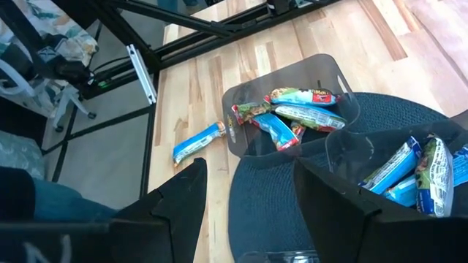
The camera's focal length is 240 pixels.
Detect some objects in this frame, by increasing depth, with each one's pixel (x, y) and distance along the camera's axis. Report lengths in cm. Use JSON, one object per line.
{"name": "blue snack bar", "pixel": [433, 171], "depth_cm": 29.1}
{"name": "blue snack bar", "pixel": [405, 159], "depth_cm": 31.4}
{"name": "clear plastic bin", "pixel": [352, 156], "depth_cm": 35.5}
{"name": "blue snack bar", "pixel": [282, 136], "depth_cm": 37.6}
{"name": "blue snack bar", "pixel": [317, 118], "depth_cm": 37.8}
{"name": "dark blue round placemat", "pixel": [265, 215], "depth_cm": 38.3}
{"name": "clear plastic bin", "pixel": [318, 71], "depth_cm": 39.6}
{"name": "blue snack bar", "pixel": [286, 95], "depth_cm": 40.4}
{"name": "green snack bar", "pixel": [243, 113], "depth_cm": 44.8}
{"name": "blue snack bar", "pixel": [199, 141], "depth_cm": 47.7}

